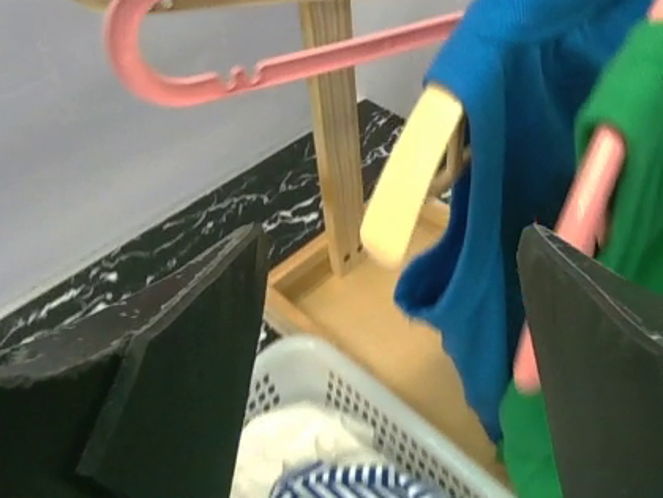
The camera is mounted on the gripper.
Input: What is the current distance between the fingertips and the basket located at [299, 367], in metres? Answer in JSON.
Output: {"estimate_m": 0.437}
